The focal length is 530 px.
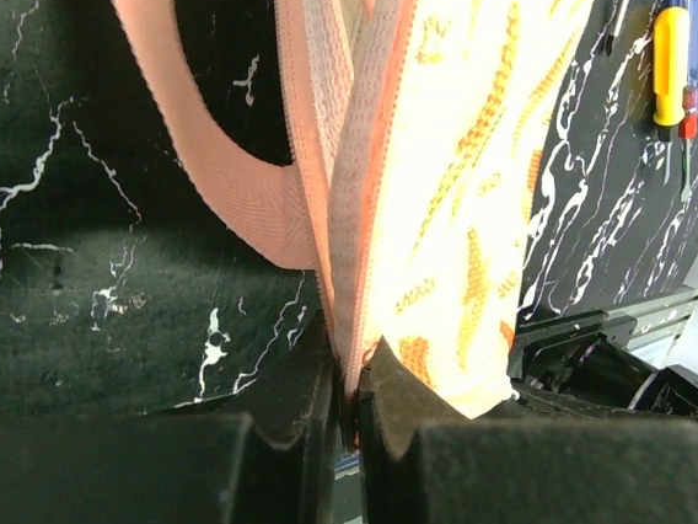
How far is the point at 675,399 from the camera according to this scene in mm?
396

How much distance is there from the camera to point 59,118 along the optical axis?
14.8cm

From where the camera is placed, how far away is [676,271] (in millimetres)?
574

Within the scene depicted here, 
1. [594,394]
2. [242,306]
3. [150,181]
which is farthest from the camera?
[594,394]

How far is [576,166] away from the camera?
1.116ft

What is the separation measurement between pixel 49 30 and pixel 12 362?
10.2 cm

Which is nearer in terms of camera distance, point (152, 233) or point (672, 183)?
point (152, 233)

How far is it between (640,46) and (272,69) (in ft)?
0.867

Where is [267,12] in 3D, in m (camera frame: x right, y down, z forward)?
(-0.026, -0.081, 0.172)

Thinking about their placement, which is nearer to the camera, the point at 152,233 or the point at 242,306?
the point at 152,233

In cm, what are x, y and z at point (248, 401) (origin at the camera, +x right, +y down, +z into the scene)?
(-1.6, 2.3, 8.7)

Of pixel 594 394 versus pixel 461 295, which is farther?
pixel 594 394

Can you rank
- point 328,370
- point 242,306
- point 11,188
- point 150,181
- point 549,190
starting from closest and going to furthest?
point 328,370
point 11,188
point 150,181
point 242,306
point 549,190

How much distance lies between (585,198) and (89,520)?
38.6cm

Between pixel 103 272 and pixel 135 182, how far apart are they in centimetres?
3.2

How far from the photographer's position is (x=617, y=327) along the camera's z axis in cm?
51.1

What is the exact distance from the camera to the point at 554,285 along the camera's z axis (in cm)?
39.5

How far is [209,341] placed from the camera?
0.215 m

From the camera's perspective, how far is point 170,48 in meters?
0.154

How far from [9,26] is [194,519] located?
14.7 cm

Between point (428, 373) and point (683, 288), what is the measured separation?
1.962 feet

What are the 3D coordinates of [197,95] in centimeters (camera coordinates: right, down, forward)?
(-4.7, -5.2, 16.5)

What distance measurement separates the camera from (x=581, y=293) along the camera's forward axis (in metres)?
0.435
